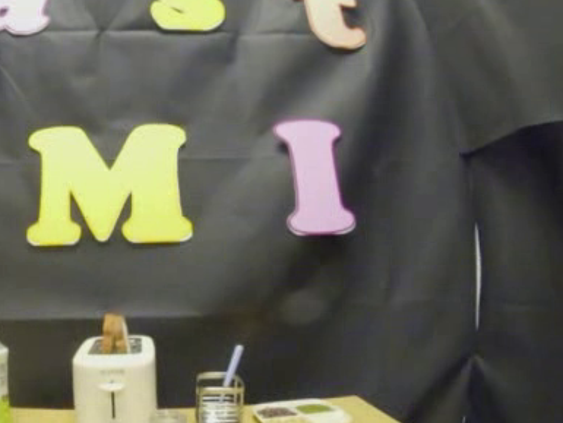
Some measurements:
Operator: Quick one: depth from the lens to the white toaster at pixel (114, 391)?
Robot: 58.5 centimetres
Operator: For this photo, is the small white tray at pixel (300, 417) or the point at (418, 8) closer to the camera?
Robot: the small white tray at pixel (300, 417)
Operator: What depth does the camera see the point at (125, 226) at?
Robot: 93.3 centimetres
